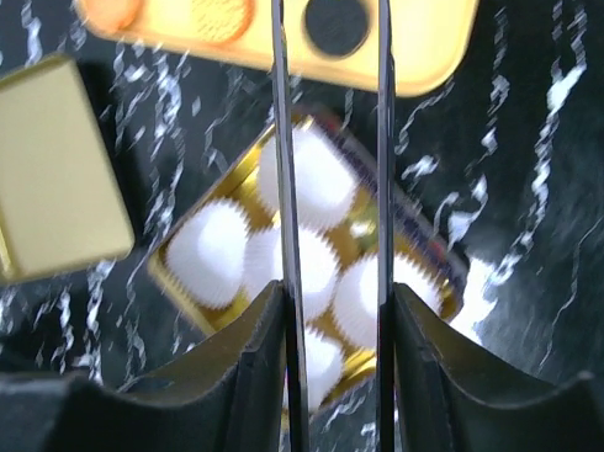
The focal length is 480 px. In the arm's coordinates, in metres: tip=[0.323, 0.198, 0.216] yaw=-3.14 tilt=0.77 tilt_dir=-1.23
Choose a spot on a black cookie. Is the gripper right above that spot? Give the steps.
Black cookie: at (335, 20)
Where the gripper would land: (431, 213)
Error right in the picture: about -0.063 m
Error up in the picture: about 0.131 m
Picture right, in the arm's axes = (cos(yaw), sin(yaw)) = (cos(-3.14), sin(-3.14)) = (-1.000, -0.002)
Picture up, in the arm's axes = (-sin(yaw), cos(yaw)) = (0.002, -1.000)
Move = error right * picture right + error up * picture up = -0.063 * (-1.000, -0.002) + 0.131 * (0.002, -1.000) = (0.063, -0.131) m
New position = tip + move = (0.323, 0.198) + (0.063, -0.131) = (0.386, 0.067) m
Distance to move = sqrt(0.063^2 + (-0.131)^2) = 0.145 m
Lined up (within 0.02 m)? 0.145 >= 0.02, so no
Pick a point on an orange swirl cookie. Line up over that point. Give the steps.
Orange swirl cookie: at (223, 6)
Where the gripper would land: (431, 213)
Error right in the picture: about -0.147 m
Error up in the picture: about 0.148 m
Picture right, in the arm's axes = (cos(yaw), sin(yaw)) = (cos(-3.14), sin(-3.14)) = (-1.000, -0.002)
Picture up, in the arm's axes = (-sin(yaw), cos(yaw)) = (0.002, -1.000)
Move = error right * picture right + error up * picture up = -0.147 * (-1.000, -0.002) + 0.148 * (0.002, -1.000) = (0.147, -0.148) m
New position = tip + move = (0.323, 0.198) + (0.147, -0.148) = (0.470, 0.050) m
Distance to move = sqrt(0.147^2 + (-0.148)^2) = 0.209 m
Lined up before the move (within 0.02 m)? 0.209 >= 0.02, so no
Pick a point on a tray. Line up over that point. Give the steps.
Tray: at (40, 192)
Where the gripper would land: (431, 213)
Error right in the picture: about -0.358 m
Error up in the picture: about 0.010 m
Picture right, in the arm's axes = (cos(yaw), sin(yaw)) = (cos(-3.14), sin(-3.14)) = (-1.000, -0.002)
Picture up, in the arm's axes = (-sin(yaw), cos(yaw)) = (0.002, -1.000)
Move = error right * picture right + error up * picture up = -0.358 * (-1.000, -0.002) + 0.010 * (0.002, -1.000) = (0.358, -0.009) m
New position = tip + move = (0.323, 0.198) + (0.358, -0.009) = (0.681, 0.189) m
Distance to move = sqrt(0.358^2 + (-0.009)^2) = 0.358 m
Lined up before the move (within 0.02 m)? 0.358 >= 0.02, so no
